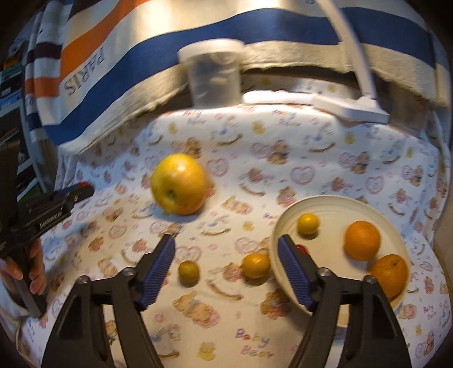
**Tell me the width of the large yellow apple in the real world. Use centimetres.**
8.7

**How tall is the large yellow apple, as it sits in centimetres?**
8.4

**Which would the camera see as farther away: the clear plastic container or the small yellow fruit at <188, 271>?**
clear plastic container

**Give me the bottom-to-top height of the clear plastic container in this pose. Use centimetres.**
24.5

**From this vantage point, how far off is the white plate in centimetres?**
22.0

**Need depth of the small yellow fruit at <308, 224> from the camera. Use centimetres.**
19.3

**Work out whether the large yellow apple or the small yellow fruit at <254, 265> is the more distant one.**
large yellow apple

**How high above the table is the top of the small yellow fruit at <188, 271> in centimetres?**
2.1

